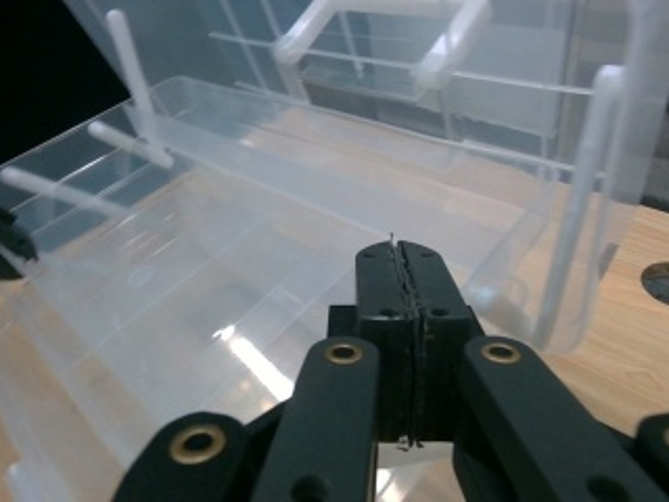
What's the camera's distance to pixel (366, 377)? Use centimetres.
I'd say 6.8 cm.

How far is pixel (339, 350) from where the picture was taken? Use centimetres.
About 7.6 cm from the camera.

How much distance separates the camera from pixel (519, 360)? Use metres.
Somewhere near 0.071 m.

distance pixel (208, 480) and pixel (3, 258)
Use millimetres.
roughly 220 mm

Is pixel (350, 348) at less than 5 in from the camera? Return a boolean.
True

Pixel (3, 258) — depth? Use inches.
About 8.7 in.

